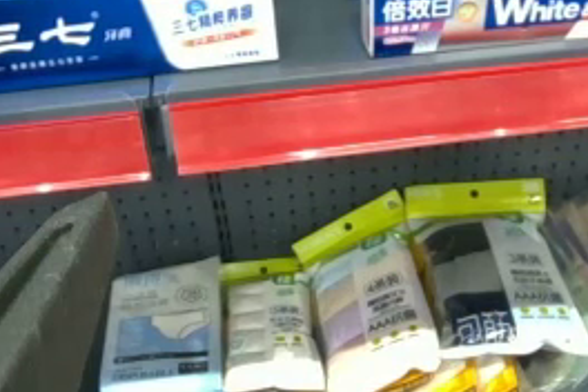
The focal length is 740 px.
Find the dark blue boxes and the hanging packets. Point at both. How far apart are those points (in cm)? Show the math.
Dark blue boxes: pixel (61, 10), depth ≈ 38.5 cm
Hanging packets: pixel (384, 310), depth ≈ 76.0 cm
Difference across the image ≈ 27.4 cm
Depth difference = 76.0 − 38.5 = 37.5 cm
Total distance = √(difference across the image² + depth difference²) = √(27.4² + 37.5²) = 46.4 cm
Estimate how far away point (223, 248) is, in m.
0.89
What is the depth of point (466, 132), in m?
0.42
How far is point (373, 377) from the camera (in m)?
0.72
